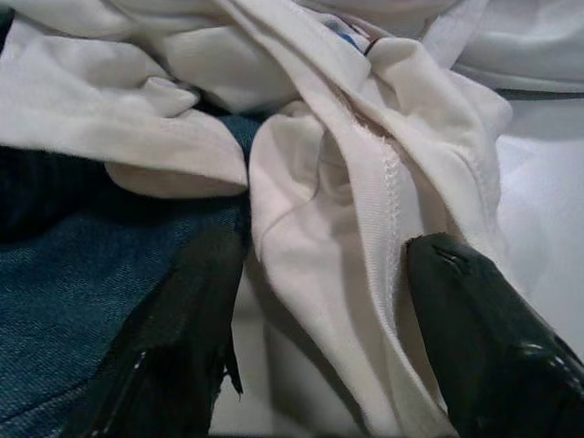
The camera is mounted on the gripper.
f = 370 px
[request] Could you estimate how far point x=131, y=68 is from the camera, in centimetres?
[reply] I'd say 12.0 centimetres.
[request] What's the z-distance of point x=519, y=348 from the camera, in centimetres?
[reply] Maybe 6.0 centimetres.
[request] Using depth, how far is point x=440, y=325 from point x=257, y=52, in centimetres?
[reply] Best guess: 9.5 centimetres.
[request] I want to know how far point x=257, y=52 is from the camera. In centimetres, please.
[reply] Its depth is about 11.8 centimetres.
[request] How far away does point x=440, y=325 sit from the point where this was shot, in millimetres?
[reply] It's roughly 80 millimetres from the lens.
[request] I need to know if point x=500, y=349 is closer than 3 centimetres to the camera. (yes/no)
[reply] no
